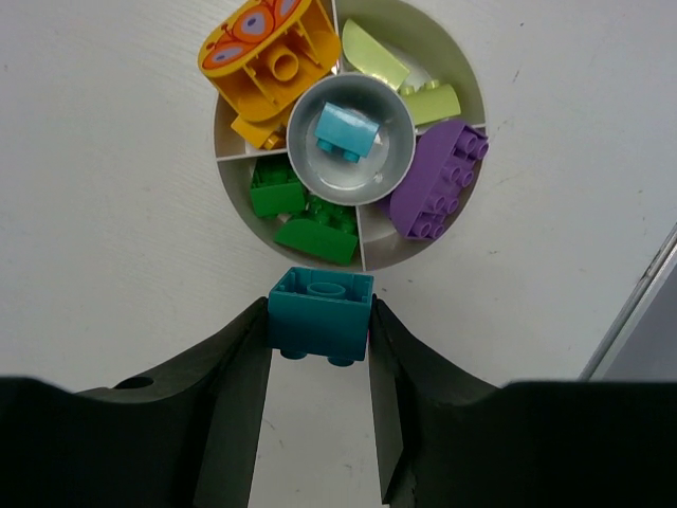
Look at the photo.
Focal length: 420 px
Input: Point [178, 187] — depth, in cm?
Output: Maybe 32.1 cm.
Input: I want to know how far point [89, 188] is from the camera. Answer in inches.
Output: The depth is 12.6 in.
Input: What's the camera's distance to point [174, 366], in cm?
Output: The camera is 8.5 cm from point [174, 366].
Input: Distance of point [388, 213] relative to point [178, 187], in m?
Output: Around 0.180 m.
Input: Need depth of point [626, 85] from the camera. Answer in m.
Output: It's about 0.302 m away.
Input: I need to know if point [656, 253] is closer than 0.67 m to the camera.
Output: Yes.
